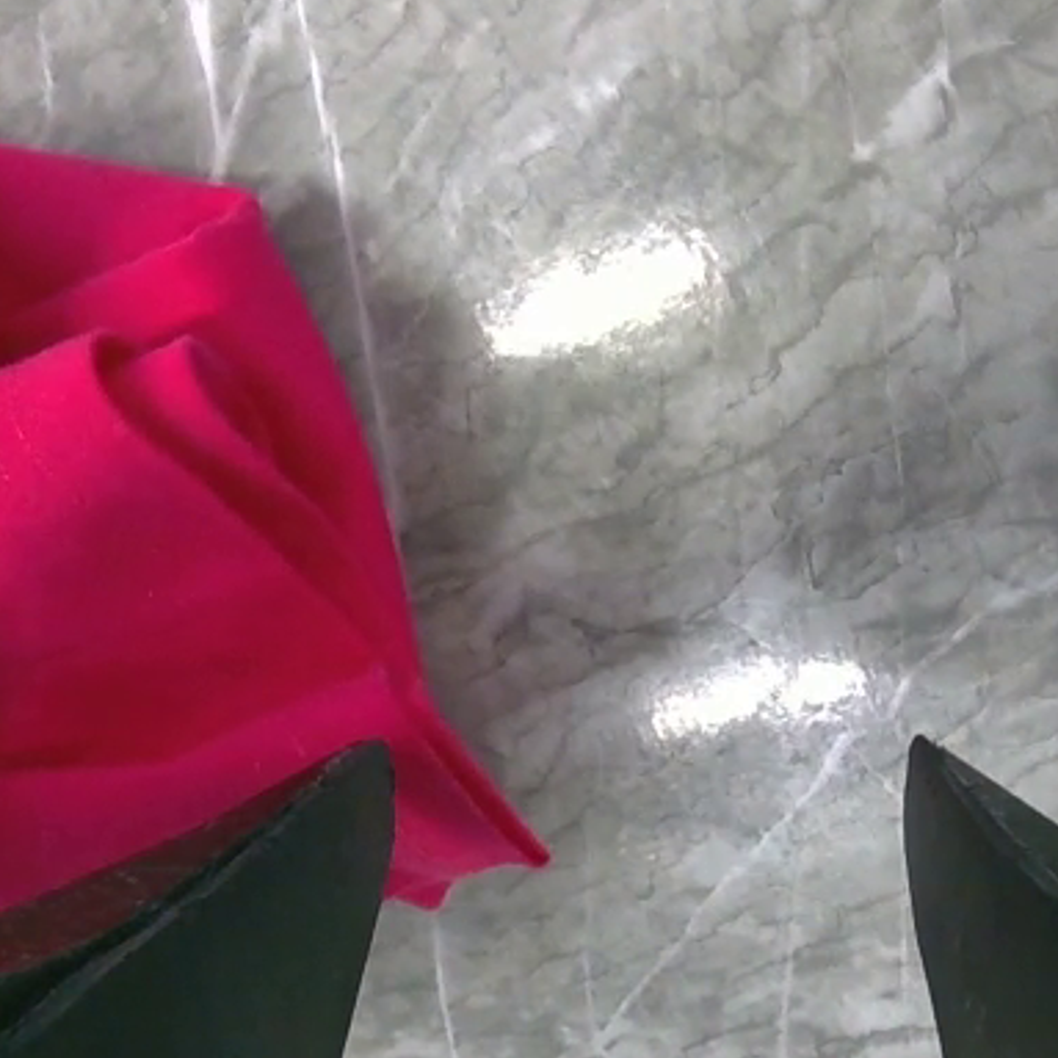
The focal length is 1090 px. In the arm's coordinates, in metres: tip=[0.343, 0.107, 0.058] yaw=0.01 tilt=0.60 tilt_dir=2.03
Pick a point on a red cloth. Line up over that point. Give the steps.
Red cloth: at (92, 598)
Going straight down, the gripper lands at: (729, 656)
Error right in the picture ≈ -0.087 m
Error up in the picture ≈ 0.018 m
Picture right, in the arm's axes = (cos(yaw), sin(yaw)) = (cos(0.01), sin(0.01)) = (1.000, 0.010)
Picture up, in the arm's axes = (-sin(yaw), cos(yaw)) = (-0.010, 1.000)
Move = error right × picture right + error up × picture up = -0.087 × (1.000, 0.010) + 0.018 × (-0.010, 1.000) = (-0.087, 0.017) m
New position = tip + move = (0.343, 0.107) + (-0.087, 0.017) = (0.256, 0.124) m
Distance to move = √((-0.087)² + 0.017²) = 0.089 m
Lined up to begin with (within 0.02 m)? 0.089 ≥ 0.02, so no
